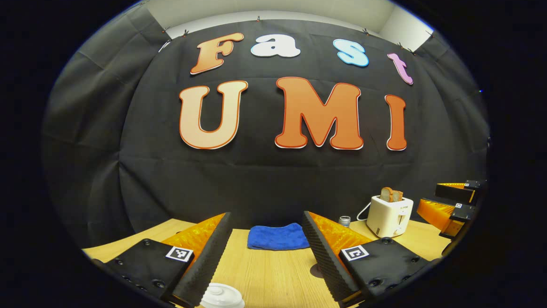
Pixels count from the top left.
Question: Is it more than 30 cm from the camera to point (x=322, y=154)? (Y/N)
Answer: Y.

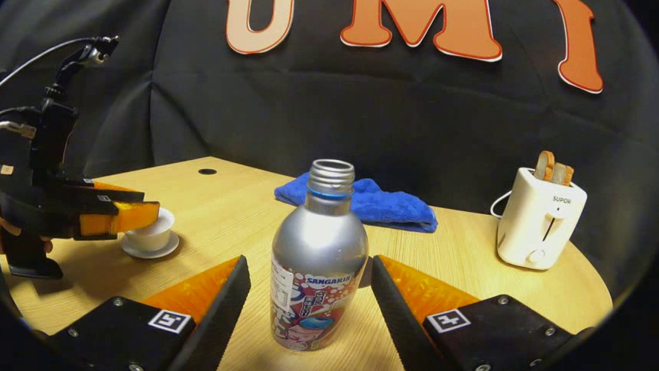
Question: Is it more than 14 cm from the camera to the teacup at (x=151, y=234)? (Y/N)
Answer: Y.

